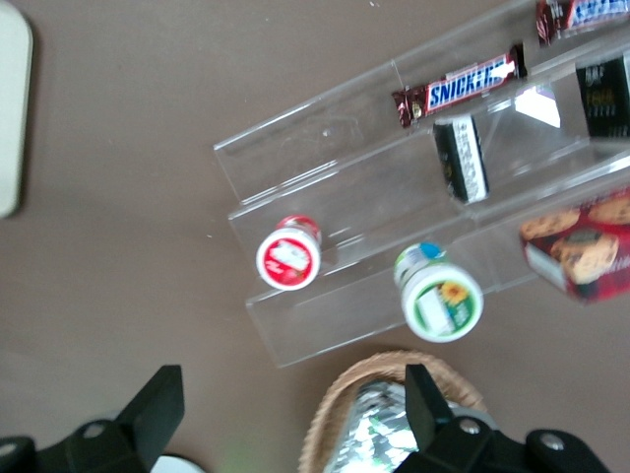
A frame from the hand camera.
Along the camera's viewing axis, the point at [552, 25] is 388 mm out.
The extra depth of the point at [173, 443] over the point at [295, 16] is 164 mm.
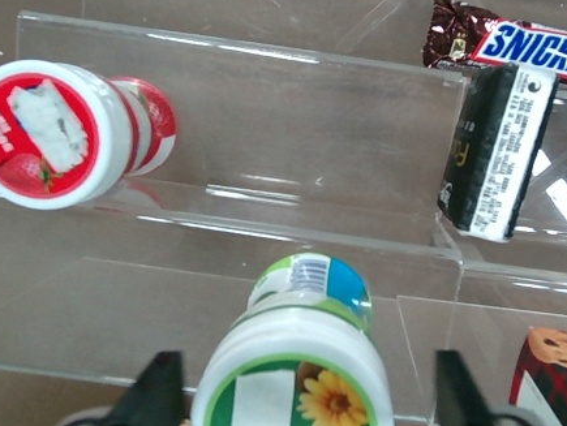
Along the camera's viewing axis, the point at [181, 183] is 356 mm out.
